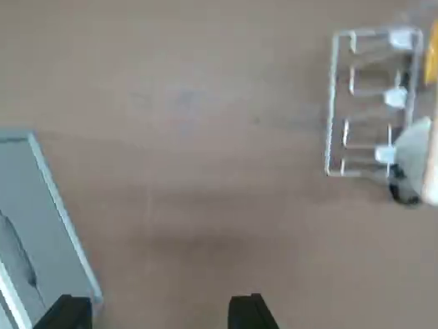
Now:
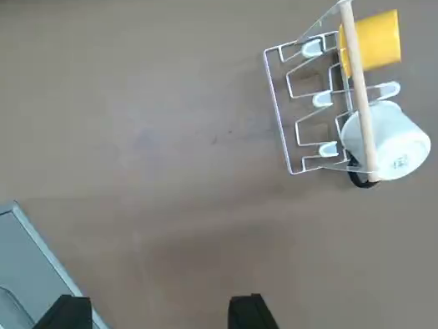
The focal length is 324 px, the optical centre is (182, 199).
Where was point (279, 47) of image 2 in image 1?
[352, 34]
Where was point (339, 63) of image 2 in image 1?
[411, 69]
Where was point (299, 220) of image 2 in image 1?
[320, 224]
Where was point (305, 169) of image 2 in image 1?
[343, 172]
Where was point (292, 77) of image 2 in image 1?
[358, 71]
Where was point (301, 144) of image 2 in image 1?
[346, 145]
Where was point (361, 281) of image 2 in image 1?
[365, 301]
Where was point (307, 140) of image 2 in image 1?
[353, 143]
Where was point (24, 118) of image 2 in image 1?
[62, 45]
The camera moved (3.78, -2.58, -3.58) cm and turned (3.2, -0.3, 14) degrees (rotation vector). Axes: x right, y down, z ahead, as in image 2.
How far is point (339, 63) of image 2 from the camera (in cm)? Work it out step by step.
Same point in image 1: (411, 69)
Lens distortion: small
Corrected for the turn = (411, 69) rotated by (-3.2, 0.3, -14) degrees = (372, 39)
Parallax in x = 372 - 339 = 33 px
Pixels from centre = 372 - 182 = 190 px
Depth = (focal length * move right - pixels from centre * move ahead) / parallax = (324 * 3.78 - 190 * (-3.58)) / 33 = (1224.72 - (-680.2)) / 33 = 1904.92 / 33 = 57.7 cm
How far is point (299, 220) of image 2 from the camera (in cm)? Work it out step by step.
Same point in image 1: (320, 224)
Lens distortion: small
Corrected for the turn = (320, 224) rotated by (-3.2, 0.3, -14) degrees = (327, 208)
Parallax in x = 327 - 299 = 28 px
Pixels from centre = 327 - 182 = 145 px
Depth = (focal length * move right - pixels from centre * move ahead) / parallax = (324 * 3.78 - 145 * (-3.58)) / 28 = (1224.72 - (-519.1)) / 28 = 1743.82 / 28 = 62.3 cm
